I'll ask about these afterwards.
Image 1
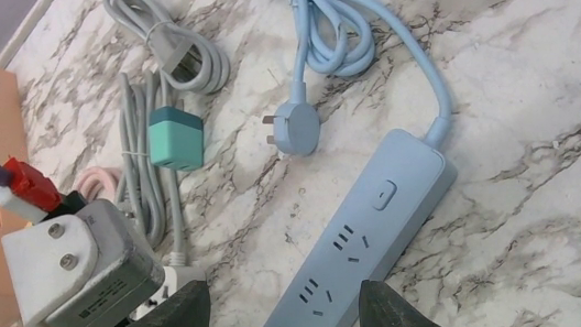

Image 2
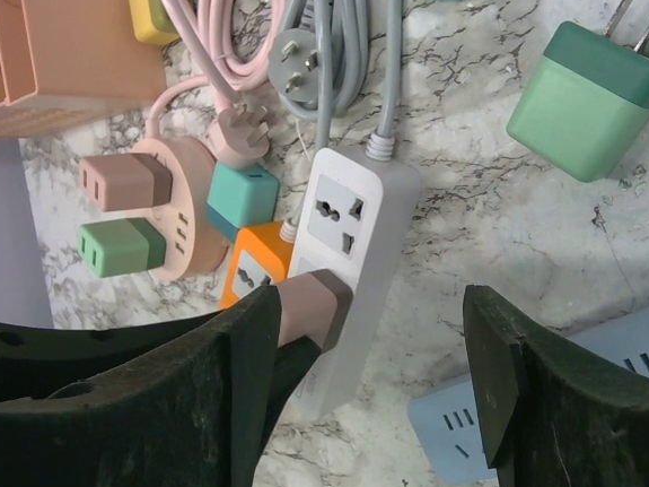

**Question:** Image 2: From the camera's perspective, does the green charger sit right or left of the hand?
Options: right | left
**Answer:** right

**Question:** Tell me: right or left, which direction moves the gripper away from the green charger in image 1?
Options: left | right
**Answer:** right

